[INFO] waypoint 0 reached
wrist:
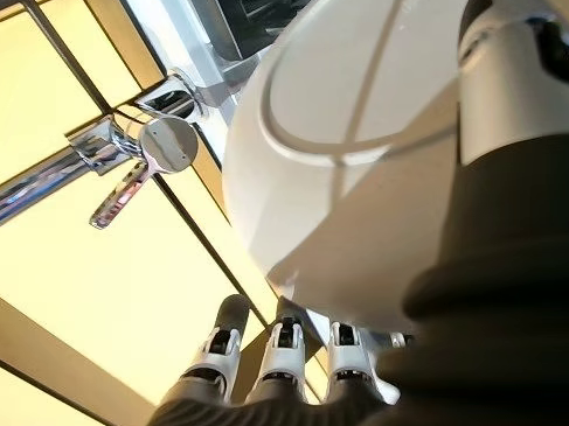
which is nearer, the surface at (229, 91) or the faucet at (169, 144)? faucet at (169, 144)
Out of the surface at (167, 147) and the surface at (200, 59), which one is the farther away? surface at (200, 59)
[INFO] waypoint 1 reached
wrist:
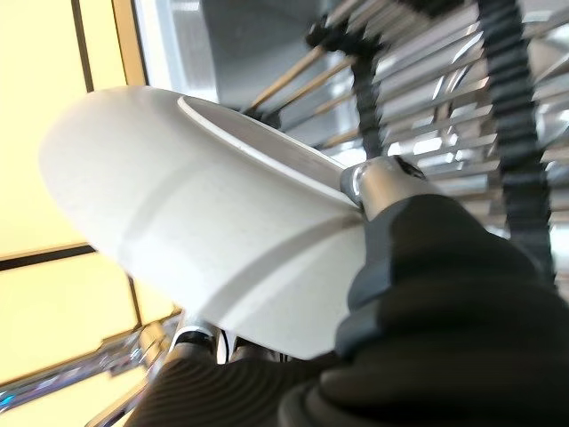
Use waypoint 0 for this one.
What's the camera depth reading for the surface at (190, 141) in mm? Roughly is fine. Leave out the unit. 248
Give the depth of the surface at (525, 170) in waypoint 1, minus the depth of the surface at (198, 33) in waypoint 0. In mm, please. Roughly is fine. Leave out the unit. -120
